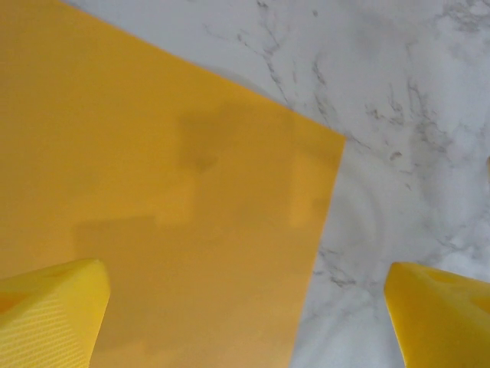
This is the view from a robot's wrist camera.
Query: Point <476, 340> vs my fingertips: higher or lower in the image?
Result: lower
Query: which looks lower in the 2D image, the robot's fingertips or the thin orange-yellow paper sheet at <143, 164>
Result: the robot's fingertips
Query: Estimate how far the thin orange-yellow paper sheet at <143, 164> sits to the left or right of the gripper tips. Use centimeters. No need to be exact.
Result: 5 centimeters left
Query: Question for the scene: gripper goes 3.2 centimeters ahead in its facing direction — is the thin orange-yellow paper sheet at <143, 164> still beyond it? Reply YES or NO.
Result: YES
